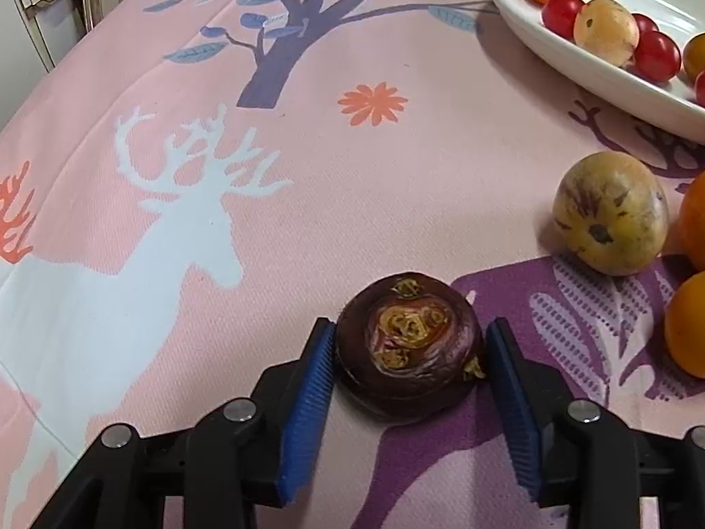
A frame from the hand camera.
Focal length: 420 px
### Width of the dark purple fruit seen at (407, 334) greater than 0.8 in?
yes

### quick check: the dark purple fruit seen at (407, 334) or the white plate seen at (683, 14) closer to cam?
I'd say the dark purple fruit.

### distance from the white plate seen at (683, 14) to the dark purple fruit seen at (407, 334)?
My estimate is 37.0 cm.

